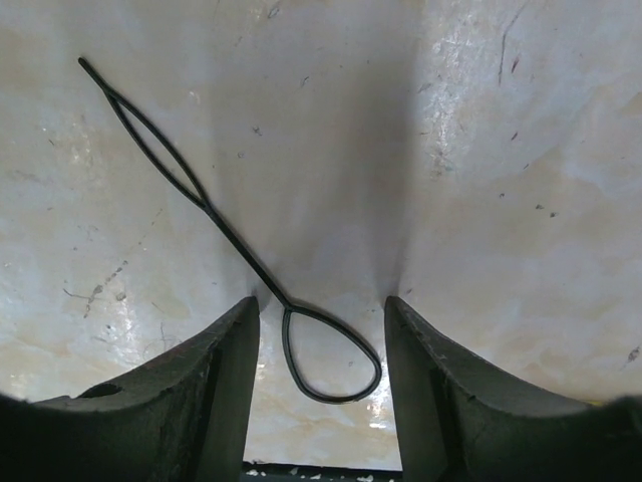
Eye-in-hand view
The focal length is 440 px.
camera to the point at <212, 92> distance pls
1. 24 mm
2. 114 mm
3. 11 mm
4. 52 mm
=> 2
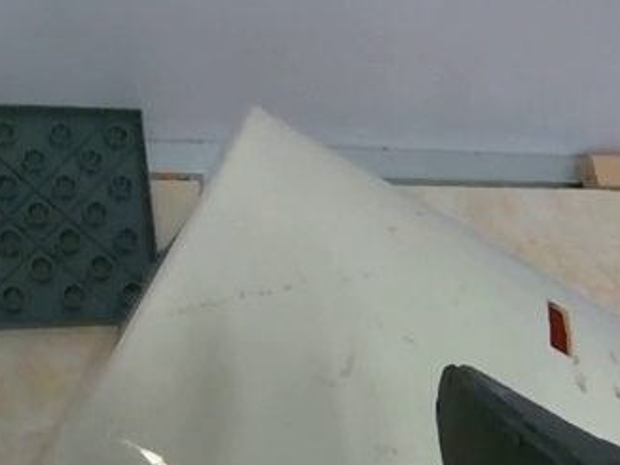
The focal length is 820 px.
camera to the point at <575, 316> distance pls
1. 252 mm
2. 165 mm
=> 1
